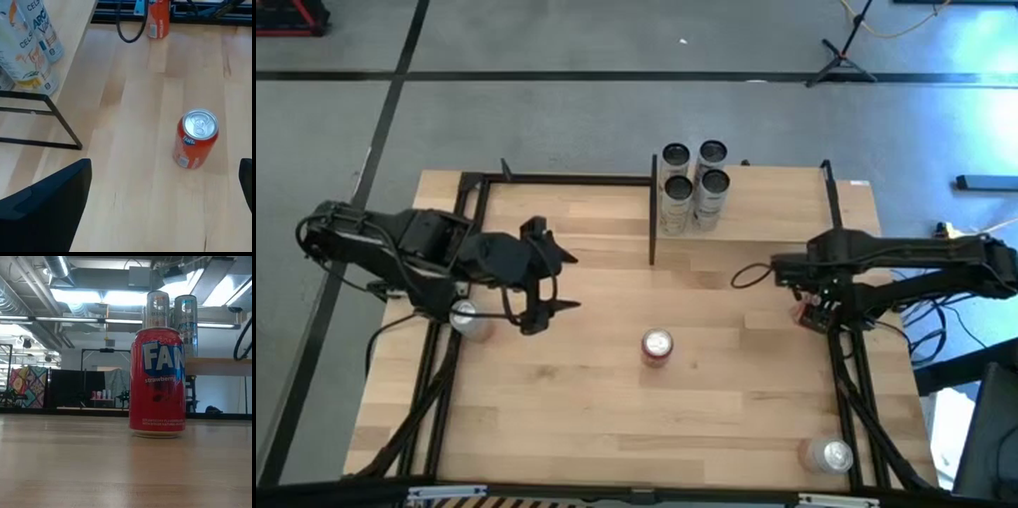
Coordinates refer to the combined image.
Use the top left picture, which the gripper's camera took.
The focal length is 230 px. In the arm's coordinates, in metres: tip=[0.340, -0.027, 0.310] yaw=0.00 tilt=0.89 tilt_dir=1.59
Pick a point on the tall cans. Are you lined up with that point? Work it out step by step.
Tall cans: at (1, 42)
Going straight down, the gripper lands at: (154, 237)
Offset right in the picture ≈ -0.170 m
Offset up in the picture ≈ 0.172 m
Picture right, in the arm's axes = (cos(yaw), sin(yaw)) = (cos(0.00), sin(0.00)) = (1.000, 0.000)
Picture up, in the arm's axes = (-sin(yaw), cos(yaw)) = (0.000, 1.000)
Move = offset right · picture right + offset up · picture up = -0.170 · (1.000, 0.000) + 0.172 · (0.000, 1.000) = (-0.170, 0.172) m
New position = tip + move = (0.340, -0.027) + (-0.170, 0.172) = (0.170, 0.145) m
Length of the move = √((-0.170)² + 0.172²) = 0.242 m
Lined up (within 0.02 m)? 0.242 ≥ 0.02, so no
